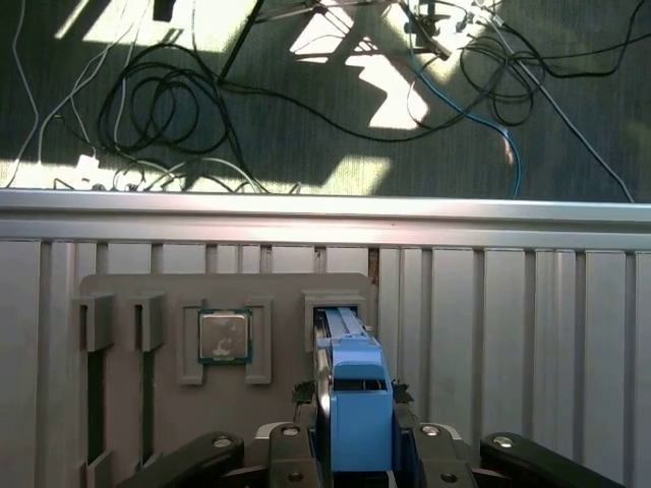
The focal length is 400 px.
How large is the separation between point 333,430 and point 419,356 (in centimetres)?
18.3

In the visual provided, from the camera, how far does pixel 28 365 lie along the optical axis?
0.29 metres

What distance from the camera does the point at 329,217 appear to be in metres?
0.30

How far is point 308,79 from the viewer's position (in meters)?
1.12

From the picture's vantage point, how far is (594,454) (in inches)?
11.83

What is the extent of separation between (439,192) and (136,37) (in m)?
0.95

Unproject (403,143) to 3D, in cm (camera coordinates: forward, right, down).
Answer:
(113.5, 22.0, -29.7)

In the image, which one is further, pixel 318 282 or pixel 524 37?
pixel 524 37

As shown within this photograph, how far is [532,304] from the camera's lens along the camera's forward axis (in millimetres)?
301

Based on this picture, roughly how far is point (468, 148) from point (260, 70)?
62.5 cm

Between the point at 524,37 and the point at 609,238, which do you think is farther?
the point at 524,37

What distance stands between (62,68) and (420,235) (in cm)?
123.8

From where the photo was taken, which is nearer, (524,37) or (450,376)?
(450,376)

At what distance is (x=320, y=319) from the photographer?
241 mm

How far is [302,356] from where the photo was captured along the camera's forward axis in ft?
0.93

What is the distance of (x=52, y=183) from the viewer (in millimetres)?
1098

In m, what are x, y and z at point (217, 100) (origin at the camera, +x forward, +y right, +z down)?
(1.117, -0.301, -0.414)

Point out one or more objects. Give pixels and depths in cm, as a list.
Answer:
- ribbed silver metal table [509,337]: 30.0 cm
- small square silver processor chip [225,339]: 27.2 cm
- disk [358,428]: 12.9 cm
- flat grey plastic holder plate [276,295]: 28.3 cm
